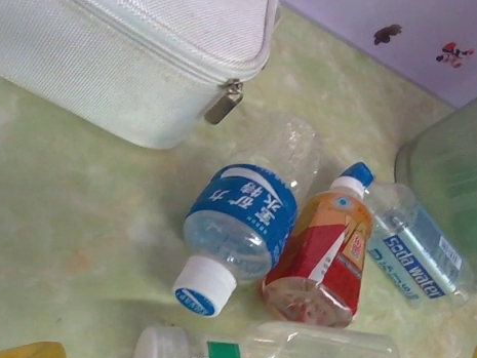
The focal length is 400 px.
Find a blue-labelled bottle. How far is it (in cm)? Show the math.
Location: (240, 221)
Opposite edges: (202, 193), (289, 236)
Span in the image = √((289 − 202)² + (236 − 193)²) = 97 px
True span ≈ 6.0 cm
Depth = focal length × true span / span in the image = 400 × 6.0 / 97 = 24.7 cm
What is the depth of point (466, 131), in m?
0.43
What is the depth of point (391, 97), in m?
0.56
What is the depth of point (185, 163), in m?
0.29
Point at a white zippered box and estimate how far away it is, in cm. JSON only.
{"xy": [135, 48], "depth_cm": 20.4}
